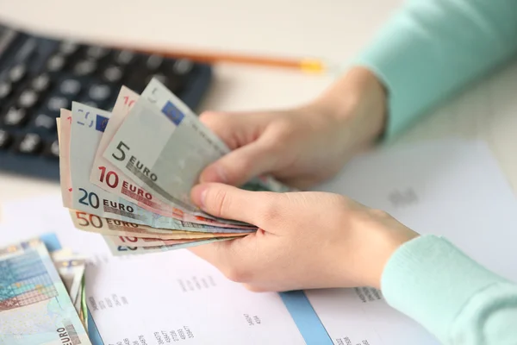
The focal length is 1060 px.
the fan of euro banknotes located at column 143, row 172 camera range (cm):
69.9
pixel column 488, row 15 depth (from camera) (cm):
87.7
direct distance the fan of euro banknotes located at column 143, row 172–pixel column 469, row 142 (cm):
26.5
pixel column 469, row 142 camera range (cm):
81.4
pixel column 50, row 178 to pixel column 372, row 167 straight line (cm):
23.9
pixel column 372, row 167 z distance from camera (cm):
80.0
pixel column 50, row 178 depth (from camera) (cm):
77.5
